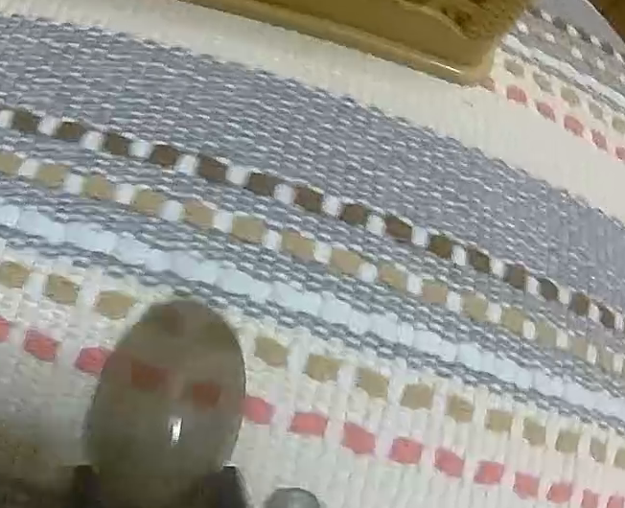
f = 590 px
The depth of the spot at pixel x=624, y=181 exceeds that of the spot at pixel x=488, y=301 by 3.8 cm.
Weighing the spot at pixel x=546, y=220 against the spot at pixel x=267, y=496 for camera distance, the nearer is the spot at pixel x=267, y=496.
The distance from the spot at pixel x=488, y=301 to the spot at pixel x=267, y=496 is 8.0 cm.
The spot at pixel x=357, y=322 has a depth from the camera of 14.6 cm.
